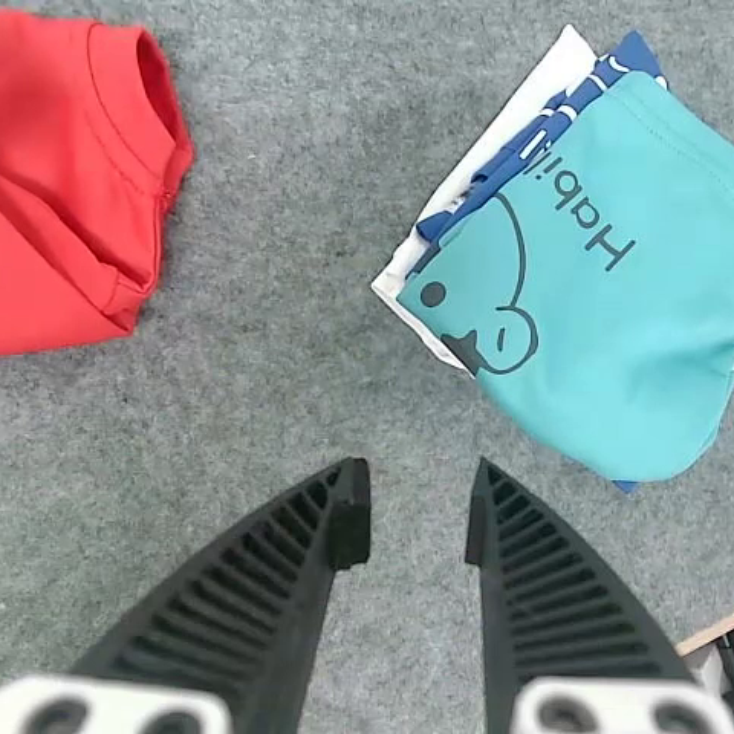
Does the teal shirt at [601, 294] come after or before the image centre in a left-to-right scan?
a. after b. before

a. after

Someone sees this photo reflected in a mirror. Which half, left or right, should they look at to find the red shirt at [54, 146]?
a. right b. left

a. right

